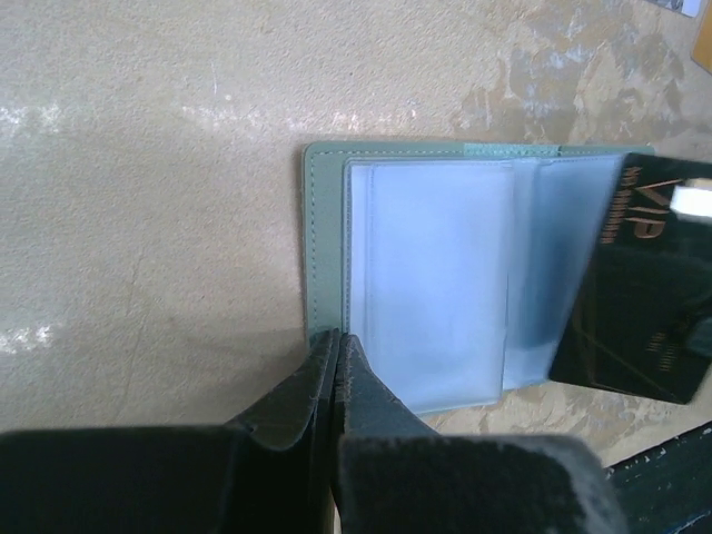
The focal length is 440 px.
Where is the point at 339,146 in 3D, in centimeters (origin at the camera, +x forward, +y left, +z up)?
(13.8, 0.7, 4.0)

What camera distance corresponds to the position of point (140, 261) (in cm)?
12.4

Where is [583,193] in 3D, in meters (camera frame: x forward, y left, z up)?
(0.163, -0.083, 0.029)

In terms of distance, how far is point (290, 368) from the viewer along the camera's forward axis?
0.492 ft

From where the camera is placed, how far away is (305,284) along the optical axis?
14.5 centimetres

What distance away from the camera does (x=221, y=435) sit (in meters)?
0.03

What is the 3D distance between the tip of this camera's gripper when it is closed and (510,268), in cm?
7.2

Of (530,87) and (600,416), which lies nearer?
(530,87)

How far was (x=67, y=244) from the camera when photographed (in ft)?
0.38

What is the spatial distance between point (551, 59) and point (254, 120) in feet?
0.38

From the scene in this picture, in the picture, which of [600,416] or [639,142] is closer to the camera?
[639,142]

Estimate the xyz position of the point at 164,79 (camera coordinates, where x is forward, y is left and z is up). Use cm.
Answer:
(11.6, 5.4, 5.2)

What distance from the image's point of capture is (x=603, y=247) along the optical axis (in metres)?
0.15

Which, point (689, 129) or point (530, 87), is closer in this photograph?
point (530, 87)

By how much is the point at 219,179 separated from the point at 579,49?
0.15 m

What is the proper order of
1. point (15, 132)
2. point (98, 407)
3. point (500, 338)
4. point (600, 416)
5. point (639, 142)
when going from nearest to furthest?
1. point (15, 132)
2. point (98, 407)
3. point (500, 338)
4. point (639, 142)
5. point (600, 416)

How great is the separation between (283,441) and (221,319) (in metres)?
0.08

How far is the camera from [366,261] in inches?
5.80

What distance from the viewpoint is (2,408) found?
0.388 ft

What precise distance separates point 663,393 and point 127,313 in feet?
0.59

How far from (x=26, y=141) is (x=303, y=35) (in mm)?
79

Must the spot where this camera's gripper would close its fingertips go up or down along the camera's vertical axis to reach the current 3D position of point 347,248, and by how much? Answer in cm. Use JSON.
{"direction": "up", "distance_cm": 3.2}

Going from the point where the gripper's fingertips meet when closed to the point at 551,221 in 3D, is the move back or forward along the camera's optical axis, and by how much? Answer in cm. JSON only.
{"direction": "forward", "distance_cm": 1.8}

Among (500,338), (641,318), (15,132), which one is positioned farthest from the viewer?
(500,338)

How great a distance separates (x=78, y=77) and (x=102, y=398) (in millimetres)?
89

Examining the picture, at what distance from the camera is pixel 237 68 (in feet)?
0.40

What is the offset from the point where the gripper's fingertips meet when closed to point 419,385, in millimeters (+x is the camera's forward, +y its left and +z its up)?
(15, -29, -19)
